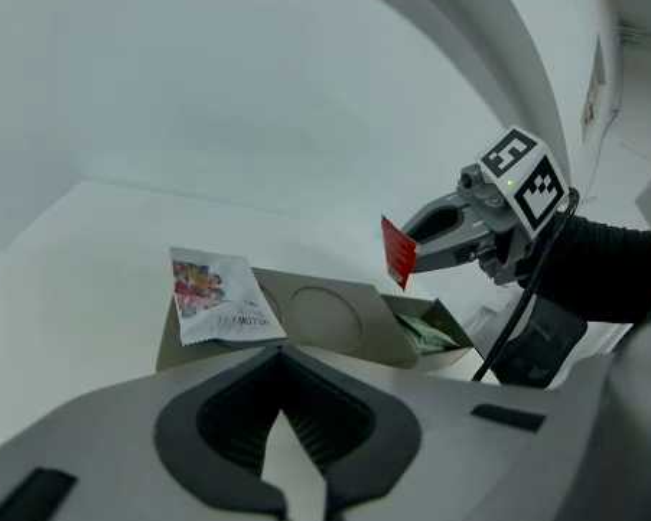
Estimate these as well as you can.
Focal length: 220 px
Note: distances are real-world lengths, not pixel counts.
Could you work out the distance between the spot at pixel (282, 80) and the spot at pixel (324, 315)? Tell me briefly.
About 0.437 m apart.
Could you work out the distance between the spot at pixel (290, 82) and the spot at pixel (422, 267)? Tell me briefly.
About 0.416 m apart.
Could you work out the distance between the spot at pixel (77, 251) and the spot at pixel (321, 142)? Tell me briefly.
About 0.504 m apart.
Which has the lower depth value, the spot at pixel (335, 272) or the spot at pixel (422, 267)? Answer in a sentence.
That's the spot at pixel (422, 267).
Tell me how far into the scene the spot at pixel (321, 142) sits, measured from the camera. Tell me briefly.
Close to 0.462 m.
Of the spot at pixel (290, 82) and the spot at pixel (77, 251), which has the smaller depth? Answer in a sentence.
The spot at pixel (77, 251) is closer.
